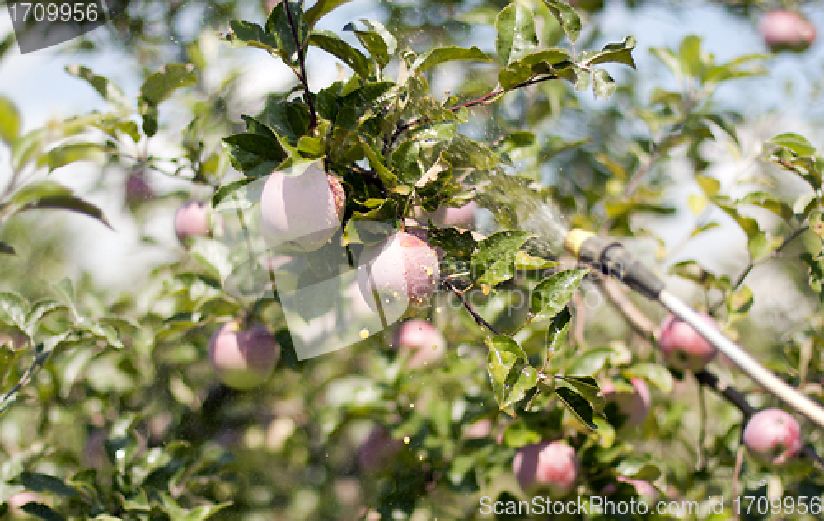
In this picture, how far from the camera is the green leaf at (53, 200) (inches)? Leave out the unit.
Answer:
18.7
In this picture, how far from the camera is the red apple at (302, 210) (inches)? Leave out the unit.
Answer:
18.1
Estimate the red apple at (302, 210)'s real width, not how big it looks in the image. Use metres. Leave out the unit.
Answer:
0.066
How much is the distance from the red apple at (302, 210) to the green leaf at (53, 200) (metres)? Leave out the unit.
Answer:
0.186
